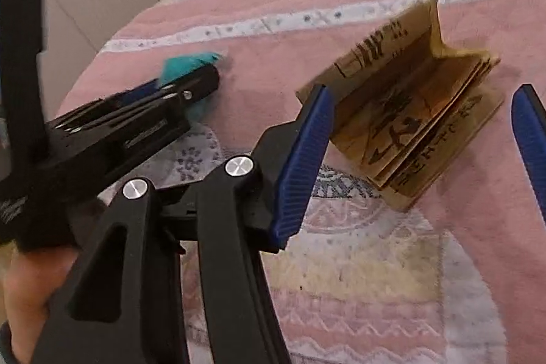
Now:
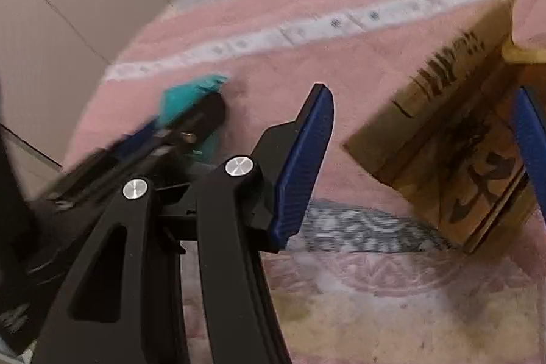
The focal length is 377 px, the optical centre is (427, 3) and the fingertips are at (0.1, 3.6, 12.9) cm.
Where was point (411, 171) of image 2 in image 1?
[347, 129]
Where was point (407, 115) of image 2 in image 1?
[343, 76]
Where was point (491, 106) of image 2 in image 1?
[415, 86]
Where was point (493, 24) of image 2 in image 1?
[416, 17]
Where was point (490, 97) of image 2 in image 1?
[415, 81]
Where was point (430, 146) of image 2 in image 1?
[365, 112]
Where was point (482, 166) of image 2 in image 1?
[399, 126]
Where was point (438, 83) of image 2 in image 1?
[369, 56]
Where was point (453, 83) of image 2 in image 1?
[381, 58]
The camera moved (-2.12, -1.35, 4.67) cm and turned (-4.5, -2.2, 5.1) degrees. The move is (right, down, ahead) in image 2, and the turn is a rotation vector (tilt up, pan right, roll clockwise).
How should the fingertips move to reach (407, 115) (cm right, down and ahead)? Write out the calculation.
Same point in image 1: (343, 76)
Lens distortion: small
Without the rotation = (343, 76) rotated by (4.5, 2.2, -5.1) degrees = (364, 52)
Disparity in y = 52 − 115 = -63 px
Pixels from centre = 52 − 3 = 49 px
Depth = (focal length × move down − pixels from centre × move ahead) / disparity = (377 × (-1.35) − 49 × 4.67) / (-63) = (-508.95 − 228.83) / (-63) = -737.78 / (-63) = 11.7 cm
Right of the camera = (x − centre x) × depth / focal length = (407 − 427) × 11.7 / 377 = -0.6 cm
Down from the camera = (y − centre y) × depth / focal length = (115 − 3) × 11.7 / 377 = 3.5 cm
Offset = (right, down, depth) − fingertips = (-0.6, 3.5, 11.7) − (0.1, 3.6, 12.9) = (-0.7, -0.1, -1.2) cm
Between the fingers? yes
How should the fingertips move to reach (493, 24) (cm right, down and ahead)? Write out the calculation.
Same point in image 1: (416, 17)
Lens distortion: small
Without the rotation = (416, 17) rotated by (4.5, 2.2, -5.1) degrees = (430, -12)
Disparity in x = 430 − 493 = -63 px
Pixels from centre = 430 − 427 = 3 px
Depth = (focal length × move right − pixels from centre × move ahead) / disparity = (377 × (-2.12) − 3 × 4.67) / (-63) = (-799.24 − 14.01) / (-63) = -813.25 / (-63) = 12.9 cm
Right of the camera = (x − centre x) × depth / focal length = (493 − 427) × 12.9 / 377 = 2.3 cm
Down from the camera = (y − centre y) × depth / focal length = (24 − 3) × 12.9 / 377 = 0.7 cm
Offset = (right, down, depth) − fingertips = (2.3, 0.7, 12.9) − (0.1, 3.6, 12.9) = (2.2, -2.9, 0.0) cm
Between the fingers? no
